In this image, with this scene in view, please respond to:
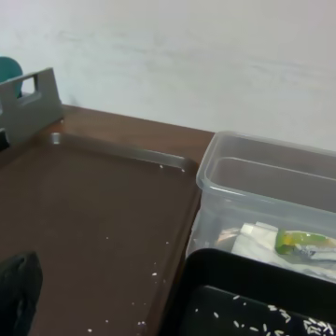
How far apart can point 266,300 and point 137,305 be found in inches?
4.70

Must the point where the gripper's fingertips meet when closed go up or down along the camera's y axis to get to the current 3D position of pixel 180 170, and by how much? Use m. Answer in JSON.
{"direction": "up", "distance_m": 0.031}

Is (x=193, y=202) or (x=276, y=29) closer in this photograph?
(x=193, y=202)

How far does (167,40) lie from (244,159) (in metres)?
0.310

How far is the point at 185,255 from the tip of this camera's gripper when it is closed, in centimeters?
23.8

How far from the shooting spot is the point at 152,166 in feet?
1.581

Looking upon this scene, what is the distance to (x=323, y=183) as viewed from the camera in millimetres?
359

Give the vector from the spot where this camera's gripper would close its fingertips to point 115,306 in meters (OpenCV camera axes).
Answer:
(-0.050, 0.087, 0.172)

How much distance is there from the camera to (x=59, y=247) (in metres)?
0.322

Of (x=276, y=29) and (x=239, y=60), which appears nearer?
(x=276, y=29)

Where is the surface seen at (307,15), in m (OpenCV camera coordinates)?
(0.228, -0.249, 0.477)

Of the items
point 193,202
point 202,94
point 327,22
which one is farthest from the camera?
point 202,94

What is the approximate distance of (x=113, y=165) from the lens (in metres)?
0.474

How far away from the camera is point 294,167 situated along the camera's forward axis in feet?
1.192

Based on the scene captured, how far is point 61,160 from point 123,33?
0.276 metres

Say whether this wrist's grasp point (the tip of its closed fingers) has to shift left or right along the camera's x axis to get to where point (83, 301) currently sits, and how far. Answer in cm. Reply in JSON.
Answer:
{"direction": "left", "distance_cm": 7.9}

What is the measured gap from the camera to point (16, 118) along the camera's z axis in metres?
0.505

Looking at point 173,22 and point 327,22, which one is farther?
point 173,22

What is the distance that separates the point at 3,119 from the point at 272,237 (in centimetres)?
42.6

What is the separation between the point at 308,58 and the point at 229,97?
0.499 ft

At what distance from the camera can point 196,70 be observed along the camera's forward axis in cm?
57.4

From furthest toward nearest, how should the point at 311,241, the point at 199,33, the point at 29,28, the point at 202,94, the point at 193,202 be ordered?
1. the point at 29,28
2. the point at 202,94
3. the point at 199,33
4. the point at 193,202
5. the point at 311,241

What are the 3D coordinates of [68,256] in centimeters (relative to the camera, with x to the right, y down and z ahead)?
(-10.0, 8.9, 31.3)

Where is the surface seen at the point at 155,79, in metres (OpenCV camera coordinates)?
(-0.024, -0.176, 0.606)

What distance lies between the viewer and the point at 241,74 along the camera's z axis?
0.553 meters

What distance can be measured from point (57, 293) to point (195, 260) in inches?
5.00

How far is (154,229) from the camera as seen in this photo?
355mm
